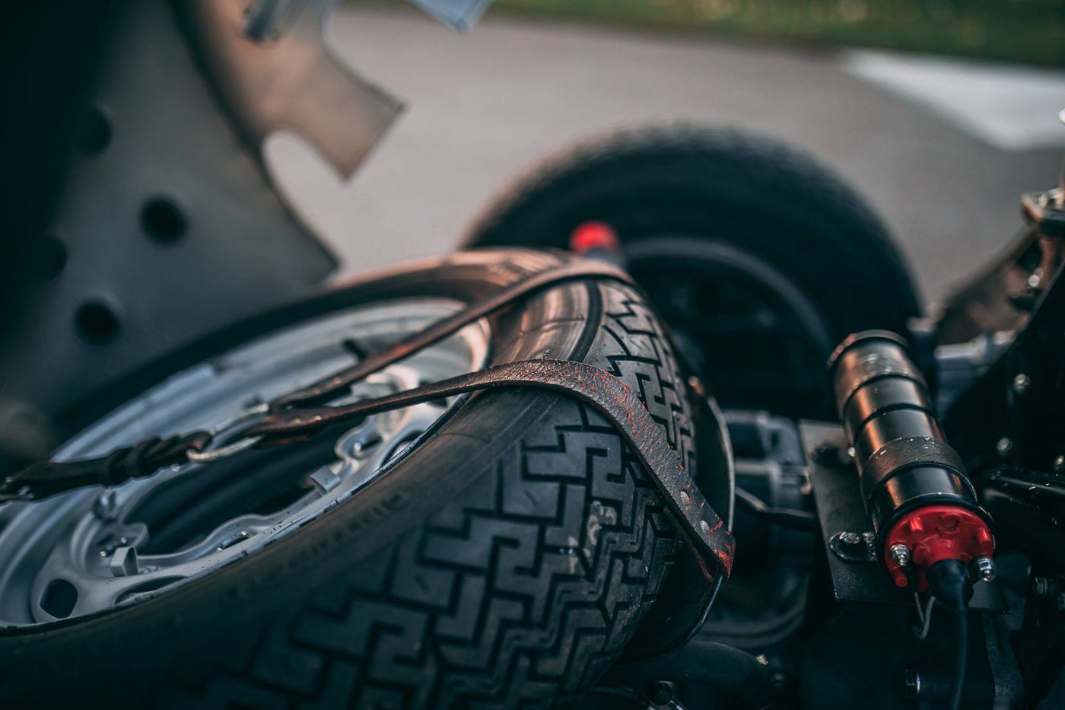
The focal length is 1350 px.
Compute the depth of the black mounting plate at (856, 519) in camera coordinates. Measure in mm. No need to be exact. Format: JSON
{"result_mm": 738}
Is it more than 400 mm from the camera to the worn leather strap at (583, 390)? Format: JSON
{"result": true}
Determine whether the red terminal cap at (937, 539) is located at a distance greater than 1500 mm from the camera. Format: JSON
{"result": false}
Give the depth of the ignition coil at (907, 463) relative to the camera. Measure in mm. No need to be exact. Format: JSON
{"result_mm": 682}
